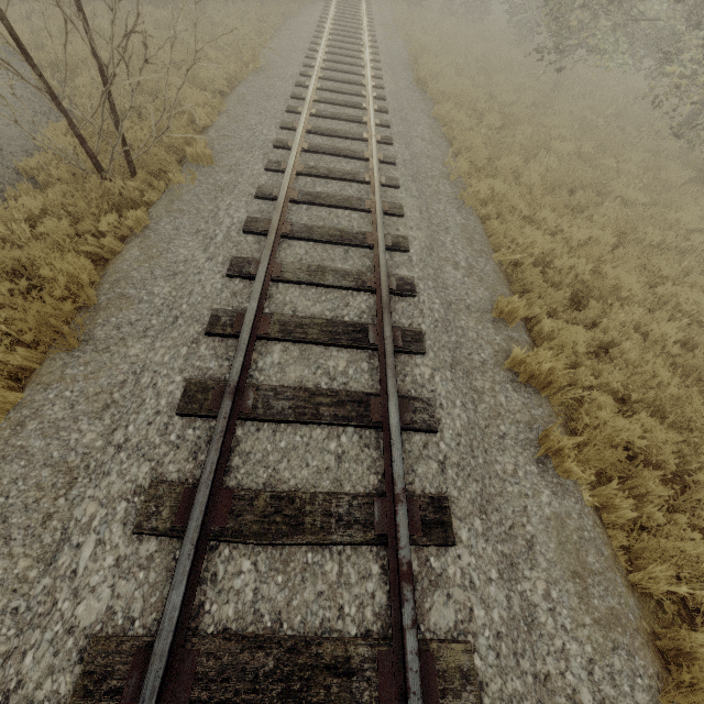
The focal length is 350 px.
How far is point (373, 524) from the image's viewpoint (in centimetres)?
286

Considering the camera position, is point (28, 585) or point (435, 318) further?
point (435, 318)

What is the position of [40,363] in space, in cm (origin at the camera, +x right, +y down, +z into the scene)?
(-347, 13, 392)

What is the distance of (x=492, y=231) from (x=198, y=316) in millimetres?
5708

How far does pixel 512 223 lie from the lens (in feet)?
22.7

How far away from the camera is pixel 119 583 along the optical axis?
2.45 meters

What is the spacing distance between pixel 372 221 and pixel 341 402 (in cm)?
340

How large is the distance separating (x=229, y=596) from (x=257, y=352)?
2.20 metres

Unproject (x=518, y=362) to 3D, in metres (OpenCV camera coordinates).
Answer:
(2.03, 0.13, 4.29)

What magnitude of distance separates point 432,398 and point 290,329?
175cm

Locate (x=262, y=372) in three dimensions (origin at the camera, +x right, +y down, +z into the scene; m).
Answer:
(-0.94, 0.21, 3.69)

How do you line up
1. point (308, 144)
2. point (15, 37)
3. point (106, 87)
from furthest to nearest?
point (308, 144), point (106, 87), point (15, 37)

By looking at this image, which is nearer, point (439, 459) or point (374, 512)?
point (374, 512)

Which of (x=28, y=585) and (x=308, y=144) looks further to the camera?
(x=308, y=144)

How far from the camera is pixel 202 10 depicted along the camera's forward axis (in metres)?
15.1

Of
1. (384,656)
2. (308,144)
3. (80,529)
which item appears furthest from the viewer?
(308,144)

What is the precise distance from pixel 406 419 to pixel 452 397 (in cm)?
68

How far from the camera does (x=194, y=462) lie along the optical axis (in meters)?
3.03

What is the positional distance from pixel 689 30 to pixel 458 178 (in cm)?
957

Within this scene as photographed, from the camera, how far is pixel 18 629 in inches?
92.4

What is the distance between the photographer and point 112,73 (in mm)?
4867

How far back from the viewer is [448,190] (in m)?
7.19

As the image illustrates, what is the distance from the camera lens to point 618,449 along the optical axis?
3.84 metres
